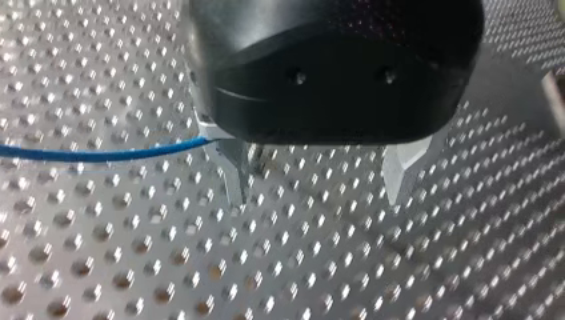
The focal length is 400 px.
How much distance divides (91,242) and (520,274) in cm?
26.7

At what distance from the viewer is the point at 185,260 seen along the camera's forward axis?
8.30 inches

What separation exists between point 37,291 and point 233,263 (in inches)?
3.57

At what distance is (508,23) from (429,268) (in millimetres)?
422

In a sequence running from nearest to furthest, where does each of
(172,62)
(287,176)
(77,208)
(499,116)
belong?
(77,208) → (287,176) → (172,62) → (499,116)

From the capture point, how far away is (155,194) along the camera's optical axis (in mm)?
229

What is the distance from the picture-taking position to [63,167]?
0.732ft

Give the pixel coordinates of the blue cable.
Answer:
[100, 155]

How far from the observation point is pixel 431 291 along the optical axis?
24.5cm

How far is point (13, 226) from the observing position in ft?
0.645

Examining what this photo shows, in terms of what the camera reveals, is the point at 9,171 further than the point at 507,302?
No

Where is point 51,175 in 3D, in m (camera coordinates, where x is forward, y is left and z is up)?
(0.218, 0.127, -0.001)

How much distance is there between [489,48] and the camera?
1.535ft

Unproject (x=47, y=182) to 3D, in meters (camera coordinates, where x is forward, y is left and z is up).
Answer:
(0.215, 0.127, -0.005)

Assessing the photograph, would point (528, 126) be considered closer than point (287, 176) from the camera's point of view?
No

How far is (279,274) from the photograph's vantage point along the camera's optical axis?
0.222 metres

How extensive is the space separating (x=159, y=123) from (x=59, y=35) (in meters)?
0.102

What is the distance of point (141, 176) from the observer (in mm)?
234
